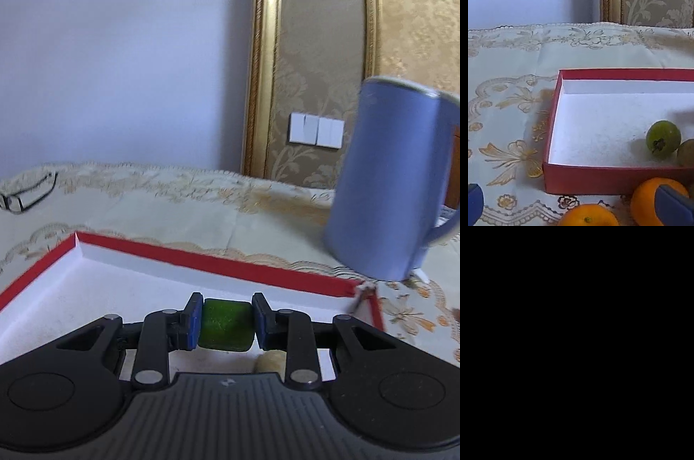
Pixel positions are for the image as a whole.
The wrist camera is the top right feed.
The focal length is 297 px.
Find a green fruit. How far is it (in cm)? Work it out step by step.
Position in the image: (662, 133)
Endpoints: (650, 152), (675, 125)
Size in pixels = √((675 − 650)² + (152 − 125)²) = 37 px
True size ≈ 3.5 cm
Depth = focal length × true size / size in pixels = 297 × 3.5 / 37 = 28.1 cm
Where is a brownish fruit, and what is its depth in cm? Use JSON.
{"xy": [693, 153], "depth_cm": 24.9}
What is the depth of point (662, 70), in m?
0.377
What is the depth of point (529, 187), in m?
0.252
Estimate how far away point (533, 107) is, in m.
0.367
